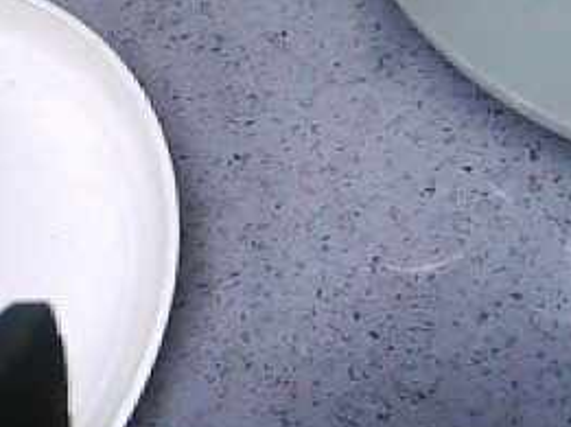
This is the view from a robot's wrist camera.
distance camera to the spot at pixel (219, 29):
14.1 inches
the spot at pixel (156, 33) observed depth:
14.2 inches
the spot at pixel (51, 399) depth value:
4.6 inches
